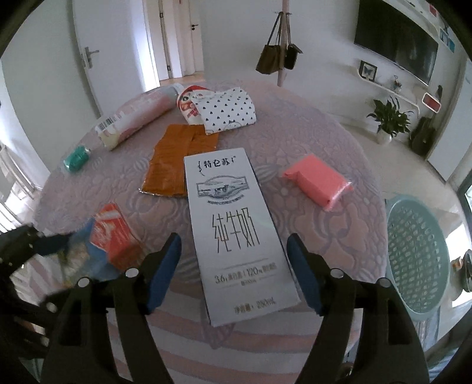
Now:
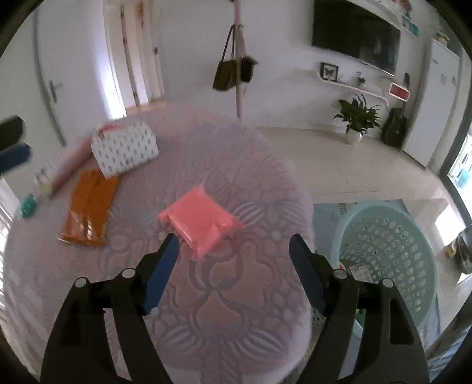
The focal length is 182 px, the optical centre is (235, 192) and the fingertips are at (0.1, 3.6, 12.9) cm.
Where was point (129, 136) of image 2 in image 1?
[232, 99]
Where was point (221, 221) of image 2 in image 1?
[341, 182]
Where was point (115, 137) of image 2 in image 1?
[219, 97]
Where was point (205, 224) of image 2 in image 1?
[330, 183]
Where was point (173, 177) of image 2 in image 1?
[279, 144]
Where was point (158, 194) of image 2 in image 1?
[269, 156]
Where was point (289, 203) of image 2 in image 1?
[370, 179]
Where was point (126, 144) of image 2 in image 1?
[230, 105]
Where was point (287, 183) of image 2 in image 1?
[366, 164]
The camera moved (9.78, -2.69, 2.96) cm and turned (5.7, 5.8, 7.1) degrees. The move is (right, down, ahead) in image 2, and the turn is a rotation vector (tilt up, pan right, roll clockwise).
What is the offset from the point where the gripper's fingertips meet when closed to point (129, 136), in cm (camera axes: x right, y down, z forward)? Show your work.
Same point in image 1: (232, 99)
Lens distortion: too large to triangulate
Estimated depth ≈ 20.1 cm
Right of the camera ≈ -13.8 cm
Down from the camera ≈ -7.2 cm
From the fingertips = (right, down, depth) − fingertips = (-13.8, -7.2, 20.1) − (0.1, 3.6, 12.9) = (-13.9, -10.8, 7.2) cm
If I closed now, would that point be between the fingertips? no
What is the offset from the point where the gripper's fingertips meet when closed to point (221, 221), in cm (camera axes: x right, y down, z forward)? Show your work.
Same point in image 1: (341, 182)
Lens distortion: too large to triangulate
Estimated depth ≈ 13.7 cm
Right of the camera = (x − centre x) × depth ÷ focal length = (221 − 235) × 13.7 ÷ 182 = -1.1 cm
Down from the camera = (y − centre y) × depth ÷ focal length = (221 − 192) × 13.7 ÷ 182 = 2.2 cm
From the fingertips = (right, down, depth) − fingertips = (-1.1, 2.2, 13.7) − (0.1, 3.6, 12.9) = (-1.2, -1.4, 0.8) cm
If I closed now, would that point be between the fingertips? maybe
